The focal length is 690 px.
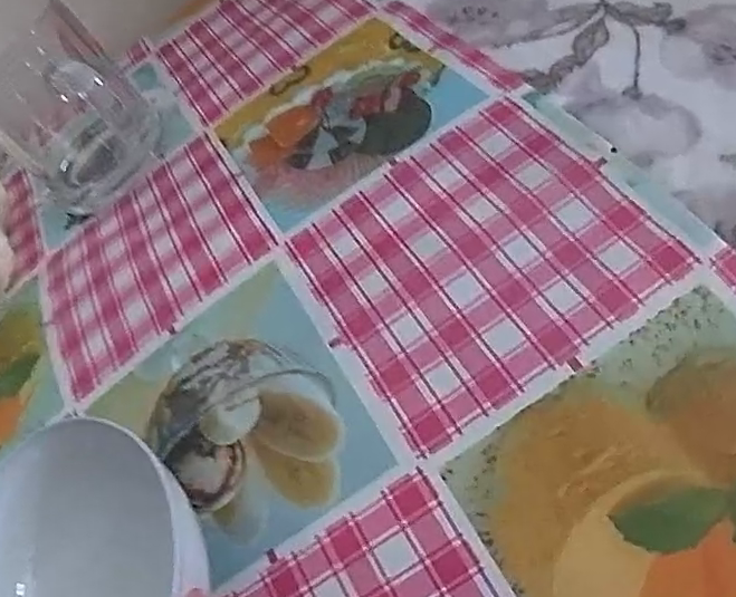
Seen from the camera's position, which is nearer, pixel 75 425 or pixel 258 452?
pixel 75 425

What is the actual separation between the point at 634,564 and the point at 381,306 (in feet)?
0.438

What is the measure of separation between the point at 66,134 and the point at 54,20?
6.6 cm

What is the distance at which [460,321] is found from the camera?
0.816 feet

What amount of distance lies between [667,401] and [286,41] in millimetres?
304

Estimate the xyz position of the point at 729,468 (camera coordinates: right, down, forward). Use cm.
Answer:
(11.1, 4.7, 18.5)

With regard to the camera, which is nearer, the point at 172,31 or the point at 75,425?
the point at 75,425

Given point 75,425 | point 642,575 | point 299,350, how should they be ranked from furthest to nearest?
point 299,350, point 75,425, point 642,575

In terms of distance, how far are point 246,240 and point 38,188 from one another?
8.64 inches

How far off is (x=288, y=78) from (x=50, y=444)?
0.240m

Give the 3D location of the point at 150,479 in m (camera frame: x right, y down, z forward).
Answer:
(-0.070, 0.057, 0.207)

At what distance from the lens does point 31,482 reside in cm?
22.8

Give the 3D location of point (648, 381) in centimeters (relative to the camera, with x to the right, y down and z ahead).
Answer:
(9.1, 2.4, 20.9)

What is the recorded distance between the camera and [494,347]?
0.778 ft

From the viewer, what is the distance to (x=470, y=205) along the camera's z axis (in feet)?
0.901

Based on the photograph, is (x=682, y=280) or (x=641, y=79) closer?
(x=682, y=280)

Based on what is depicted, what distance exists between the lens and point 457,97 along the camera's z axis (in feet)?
1.022

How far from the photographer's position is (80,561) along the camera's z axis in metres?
0.221

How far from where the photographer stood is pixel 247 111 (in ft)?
1.220

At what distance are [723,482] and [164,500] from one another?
16.8cm

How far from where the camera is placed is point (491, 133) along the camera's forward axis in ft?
0.957

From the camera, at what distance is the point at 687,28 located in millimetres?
291

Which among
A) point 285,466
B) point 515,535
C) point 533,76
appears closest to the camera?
point 515,535
